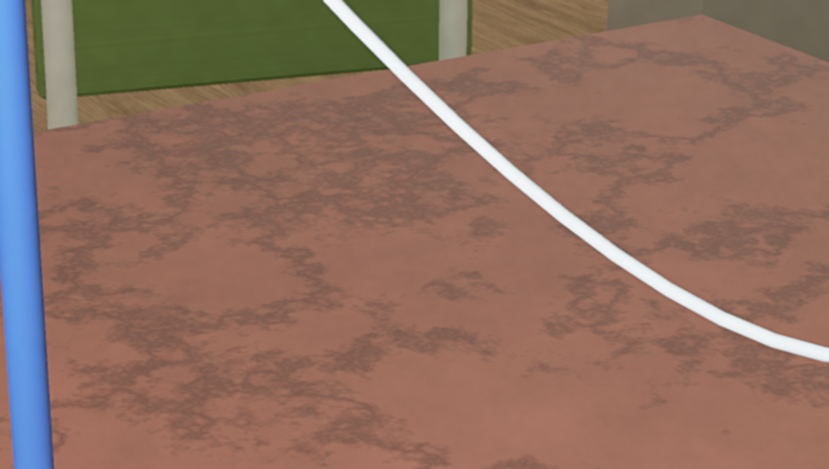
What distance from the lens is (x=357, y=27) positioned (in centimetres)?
56.5

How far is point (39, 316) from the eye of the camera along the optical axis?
65.3cm

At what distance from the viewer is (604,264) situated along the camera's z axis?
1063mm

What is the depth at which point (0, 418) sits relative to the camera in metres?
0.901

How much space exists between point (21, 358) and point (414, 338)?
34.6 centimetres

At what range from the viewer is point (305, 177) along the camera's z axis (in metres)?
1.175

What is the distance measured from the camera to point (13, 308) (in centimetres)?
64.9

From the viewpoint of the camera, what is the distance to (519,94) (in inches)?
51.77

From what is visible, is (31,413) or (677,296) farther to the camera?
(31,413)

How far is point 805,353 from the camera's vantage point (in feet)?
1.755

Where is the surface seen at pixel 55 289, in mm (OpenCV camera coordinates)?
(-173, 27, 1028)

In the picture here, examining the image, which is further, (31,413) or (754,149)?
(754,149)

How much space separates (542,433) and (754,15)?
5.156 ft

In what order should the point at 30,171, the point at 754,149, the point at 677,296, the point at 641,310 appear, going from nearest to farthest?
the point at 677,296 < the point at 30,171 < the point at 641,310 < the point at 754,149

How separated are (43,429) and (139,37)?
133.5 centimetres

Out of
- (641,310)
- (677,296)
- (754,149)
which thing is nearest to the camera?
(677,296)

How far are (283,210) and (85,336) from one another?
7.11 inches

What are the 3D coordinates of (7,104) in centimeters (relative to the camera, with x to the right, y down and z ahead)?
(-11.9, -3.8, 62.4)

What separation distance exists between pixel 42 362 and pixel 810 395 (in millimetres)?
395

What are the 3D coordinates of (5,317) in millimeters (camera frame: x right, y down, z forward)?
(-125, 25, 653)

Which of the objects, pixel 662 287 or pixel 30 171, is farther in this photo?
pixel 30 171

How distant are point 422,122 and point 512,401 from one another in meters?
0.372

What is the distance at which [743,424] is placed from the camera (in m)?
0.901
